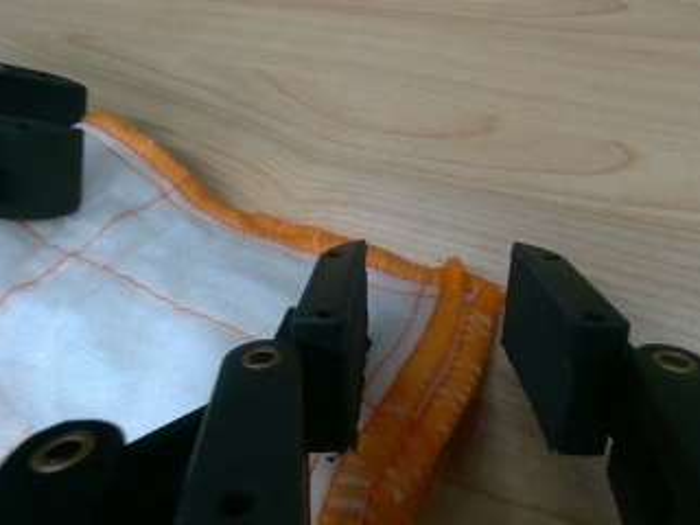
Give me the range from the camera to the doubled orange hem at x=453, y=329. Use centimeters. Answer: 9.8 centimeters
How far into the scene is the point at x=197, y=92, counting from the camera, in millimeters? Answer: 196 millimeters
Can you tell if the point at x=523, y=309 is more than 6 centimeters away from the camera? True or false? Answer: true
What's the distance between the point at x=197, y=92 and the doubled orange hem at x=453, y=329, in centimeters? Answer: 15.3 centimeters
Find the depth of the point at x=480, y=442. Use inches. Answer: 4.2 inches
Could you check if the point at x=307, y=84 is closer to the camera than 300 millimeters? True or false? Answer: true
